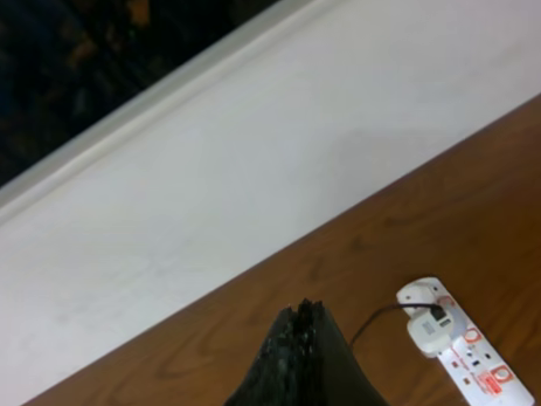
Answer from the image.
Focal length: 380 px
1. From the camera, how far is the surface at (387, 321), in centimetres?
about 56.0 centimetres
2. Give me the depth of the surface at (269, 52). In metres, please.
about 0.493 metres
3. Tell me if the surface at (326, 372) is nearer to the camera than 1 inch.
no
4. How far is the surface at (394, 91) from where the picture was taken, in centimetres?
about 57.7 centimetres
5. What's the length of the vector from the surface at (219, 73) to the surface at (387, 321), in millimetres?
about 428 millimetres
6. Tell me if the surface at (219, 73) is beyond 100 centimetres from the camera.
no
